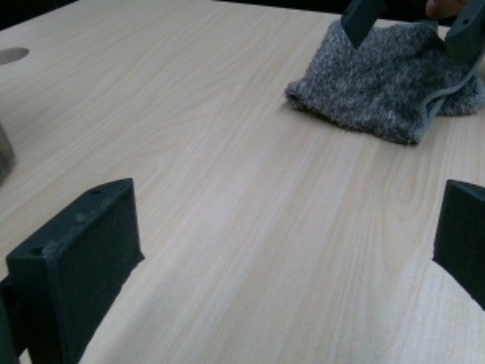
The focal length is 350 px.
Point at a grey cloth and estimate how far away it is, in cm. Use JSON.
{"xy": [380, 87], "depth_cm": 27.4}
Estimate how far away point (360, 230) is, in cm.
19.6
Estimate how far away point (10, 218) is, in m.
0.21
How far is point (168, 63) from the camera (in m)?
0.37
